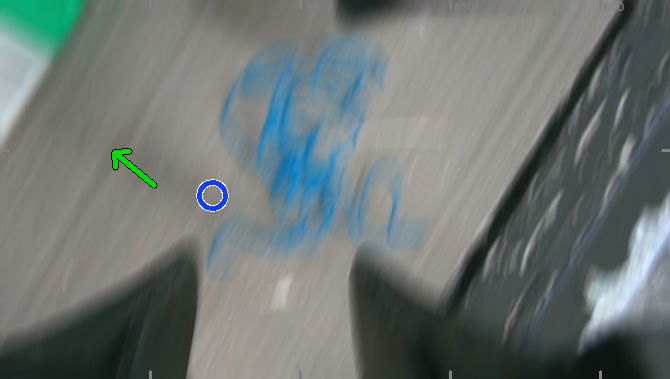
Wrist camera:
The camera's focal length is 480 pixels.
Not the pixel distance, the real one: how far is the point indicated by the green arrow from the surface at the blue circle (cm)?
6.0
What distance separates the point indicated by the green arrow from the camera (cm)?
25.9
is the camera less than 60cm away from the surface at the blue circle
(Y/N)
Y
